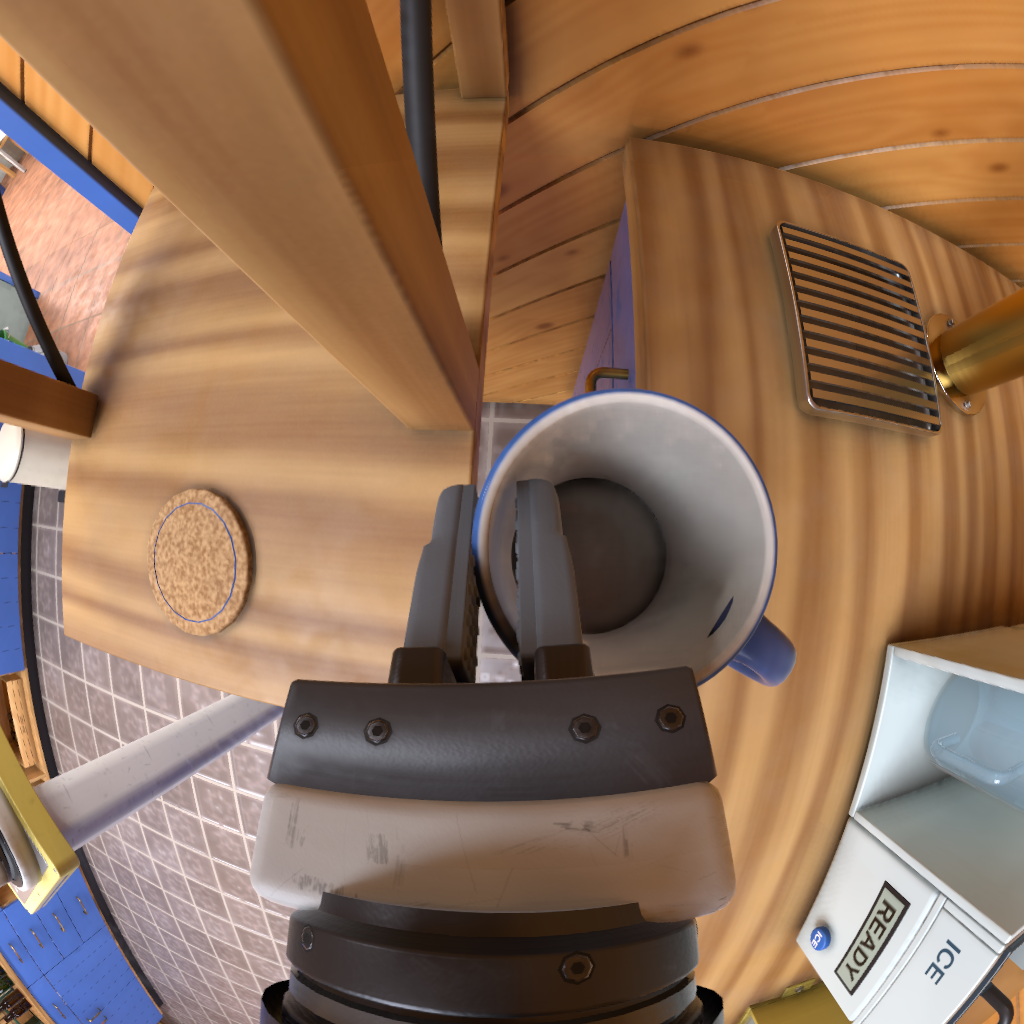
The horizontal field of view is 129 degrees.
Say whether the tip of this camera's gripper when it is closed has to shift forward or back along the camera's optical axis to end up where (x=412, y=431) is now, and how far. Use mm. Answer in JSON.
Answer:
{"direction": "forward", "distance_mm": 100}

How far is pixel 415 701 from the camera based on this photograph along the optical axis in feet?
0.218

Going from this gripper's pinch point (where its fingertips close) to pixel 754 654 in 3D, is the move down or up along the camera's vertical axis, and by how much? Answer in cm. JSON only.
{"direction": "down", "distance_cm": 4.2}

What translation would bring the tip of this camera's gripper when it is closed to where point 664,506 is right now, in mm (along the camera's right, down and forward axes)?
(65, 0, 47)

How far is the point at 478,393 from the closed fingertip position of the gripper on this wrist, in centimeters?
11.9

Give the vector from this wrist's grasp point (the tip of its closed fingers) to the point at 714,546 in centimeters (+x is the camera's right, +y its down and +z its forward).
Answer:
(7.0, 1.4, 0.9)

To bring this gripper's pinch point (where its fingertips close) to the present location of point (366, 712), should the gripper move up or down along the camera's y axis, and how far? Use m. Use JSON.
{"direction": "down", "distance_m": 0.034}

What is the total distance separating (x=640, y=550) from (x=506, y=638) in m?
0.107

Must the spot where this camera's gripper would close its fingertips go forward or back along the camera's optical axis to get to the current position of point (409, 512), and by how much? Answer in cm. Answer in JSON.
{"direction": "forward", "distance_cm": 9.7}

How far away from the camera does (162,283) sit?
24.7 cm

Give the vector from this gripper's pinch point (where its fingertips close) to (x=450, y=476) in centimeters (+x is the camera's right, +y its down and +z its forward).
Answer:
(-2.7, -1.6, 9.7)

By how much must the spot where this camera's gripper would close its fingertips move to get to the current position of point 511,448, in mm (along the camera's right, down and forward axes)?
(3, -13, -20)

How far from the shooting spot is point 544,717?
6.3 centimetres

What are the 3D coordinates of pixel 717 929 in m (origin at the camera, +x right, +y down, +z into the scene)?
(0.174, 0.353, 0.241)

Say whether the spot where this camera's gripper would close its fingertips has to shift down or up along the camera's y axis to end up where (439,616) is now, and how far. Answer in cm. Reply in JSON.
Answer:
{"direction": "down", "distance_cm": 2.4}

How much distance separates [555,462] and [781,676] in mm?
102

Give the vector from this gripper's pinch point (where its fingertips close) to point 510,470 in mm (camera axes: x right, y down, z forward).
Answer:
(3, -8, -17)

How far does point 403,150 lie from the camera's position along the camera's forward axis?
0.246ft

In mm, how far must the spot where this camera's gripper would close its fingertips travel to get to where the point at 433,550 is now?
31
